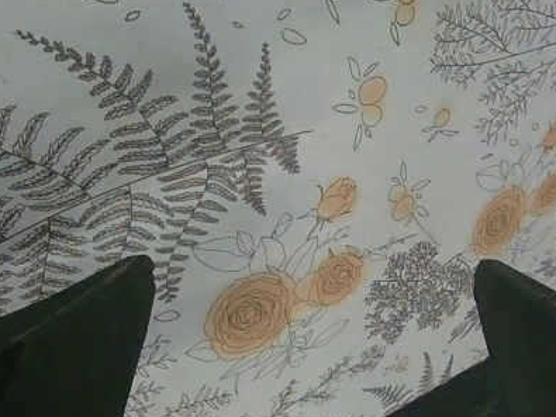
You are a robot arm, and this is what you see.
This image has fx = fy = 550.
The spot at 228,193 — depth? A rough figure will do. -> 19 cm
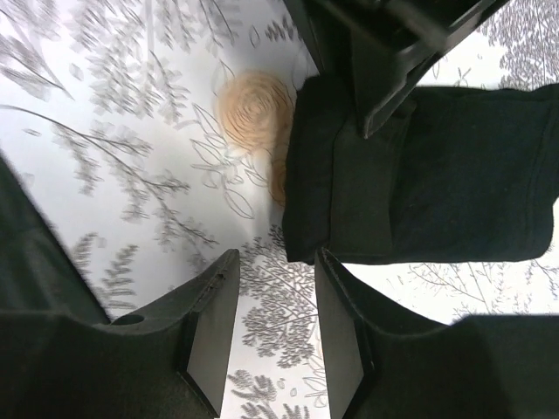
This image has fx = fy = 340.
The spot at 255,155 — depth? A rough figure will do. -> 18 cm
